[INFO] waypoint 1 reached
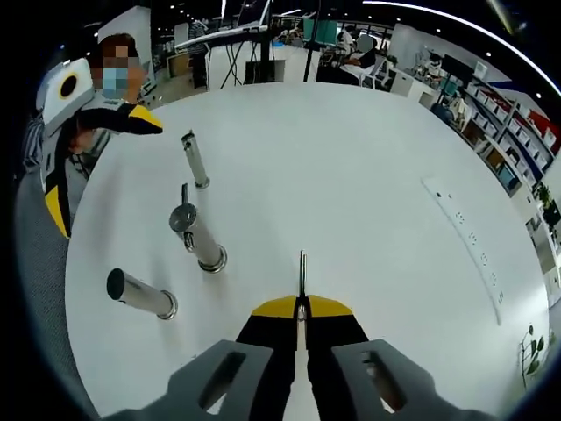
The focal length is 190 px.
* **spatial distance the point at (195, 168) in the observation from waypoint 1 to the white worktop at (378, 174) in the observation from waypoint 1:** 22.3 cm
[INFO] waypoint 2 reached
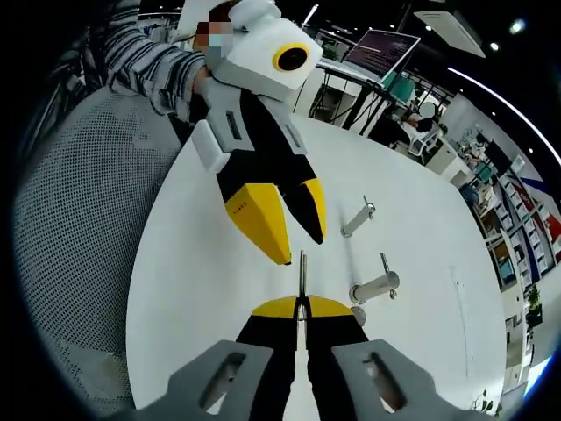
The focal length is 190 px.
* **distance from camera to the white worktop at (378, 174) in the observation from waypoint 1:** 22.9 cm
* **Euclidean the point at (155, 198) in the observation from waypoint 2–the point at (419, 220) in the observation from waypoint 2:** 50.5 cm
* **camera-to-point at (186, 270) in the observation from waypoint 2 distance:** 16.0 cm
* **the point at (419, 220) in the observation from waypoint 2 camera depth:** 35.1 cm
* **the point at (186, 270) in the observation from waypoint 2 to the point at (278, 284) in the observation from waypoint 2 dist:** 9.7 cm
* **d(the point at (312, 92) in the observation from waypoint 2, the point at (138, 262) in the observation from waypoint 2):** 182.3 cm
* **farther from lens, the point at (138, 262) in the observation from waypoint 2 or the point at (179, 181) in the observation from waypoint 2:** the point at (179, 181) in the observation from waypoint 2
